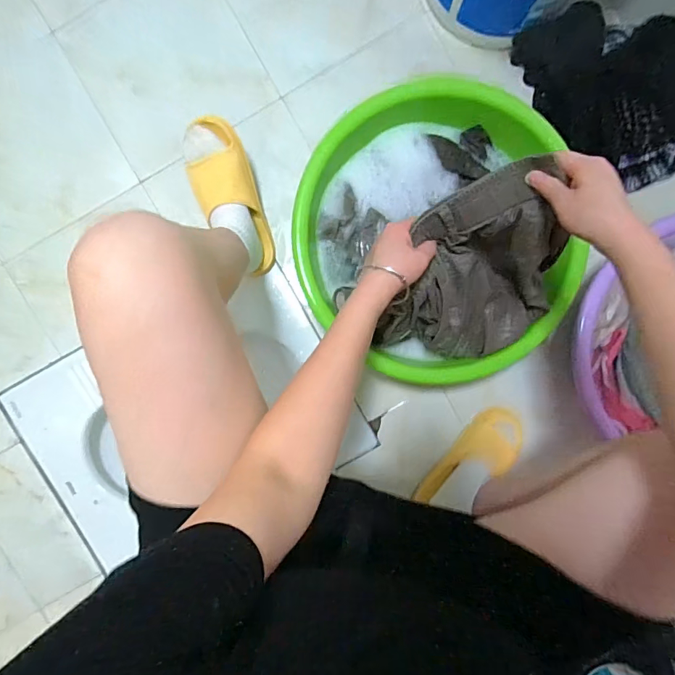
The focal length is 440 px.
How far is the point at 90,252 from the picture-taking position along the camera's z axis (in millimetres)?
323

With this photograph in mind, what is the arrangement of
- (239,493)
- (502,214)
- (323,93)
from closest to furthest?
(239,493) < (502,214) < (323,93)

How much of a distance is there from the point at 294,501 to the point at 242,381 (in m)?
0.119

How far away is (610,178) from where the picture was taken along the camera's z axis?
41.8 centimetres

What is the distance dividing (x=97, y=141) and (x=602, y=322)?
92.8cm

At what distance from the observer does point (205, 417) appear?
1.235 ft

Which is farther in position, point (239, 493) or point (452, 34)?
point (452, 34)

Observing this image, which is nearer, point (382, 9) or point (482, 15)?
point (482, 15)

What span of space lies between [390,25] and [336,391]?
72.8 cm

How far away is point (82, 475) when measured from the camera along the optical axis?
33.62 inches

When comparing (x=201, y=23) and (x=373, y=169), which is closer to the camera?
(x=373, y=169)

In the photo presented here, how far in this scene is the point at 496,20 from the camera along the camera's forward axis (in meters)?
0.751

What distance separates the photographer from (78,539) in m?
0.841

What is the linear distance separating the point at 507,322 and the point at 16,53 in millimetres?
963

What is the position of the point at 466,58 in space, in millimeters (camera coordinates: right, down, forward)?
(233, -500, 830)

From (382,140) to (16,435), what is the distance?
0.856 metres

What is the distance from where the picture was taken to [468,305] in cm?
62.0

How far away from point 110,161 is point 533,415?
90.7cm

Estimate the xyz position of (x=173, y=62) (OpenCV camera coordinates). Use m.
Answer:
(-0.300, -0.501, 0.851)

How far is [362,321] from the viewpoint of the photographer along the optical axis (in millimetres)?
460

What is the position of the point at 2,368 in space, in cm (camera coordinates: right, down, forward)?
(-62.8, 6.1, 83.2)

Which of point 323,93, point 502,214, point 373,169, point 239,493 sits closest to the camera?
point 239,493

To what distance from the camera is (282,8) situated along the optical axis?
0.853m
